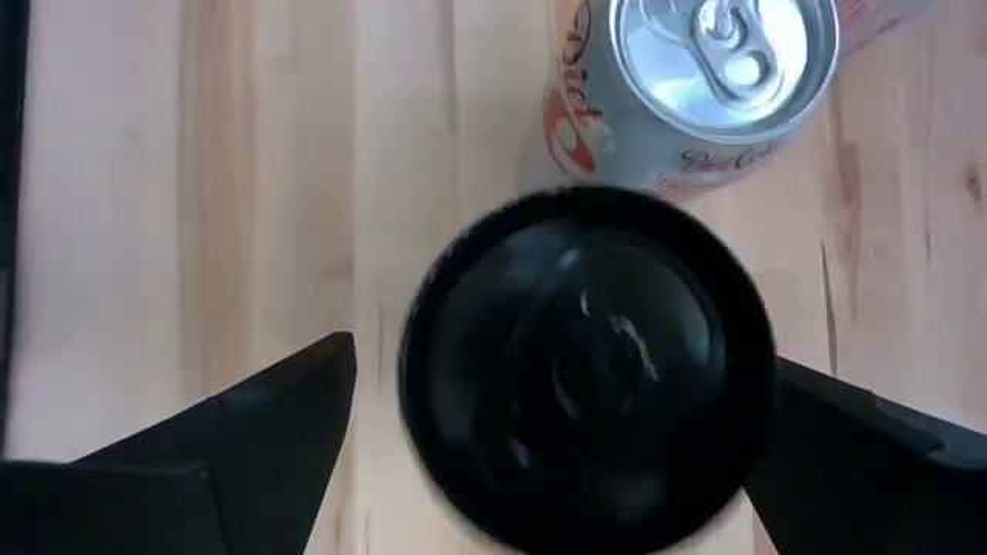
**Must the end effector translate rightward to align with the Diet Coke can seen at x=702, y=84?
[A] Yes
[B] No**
[A] Yes

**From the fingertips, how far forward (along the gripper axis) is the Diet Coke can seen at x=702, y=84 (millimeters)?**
24 mm

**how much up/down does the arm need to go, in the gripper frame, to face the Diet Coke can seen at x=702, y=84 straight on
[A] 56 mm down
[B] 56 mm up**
[B] 56 mm up

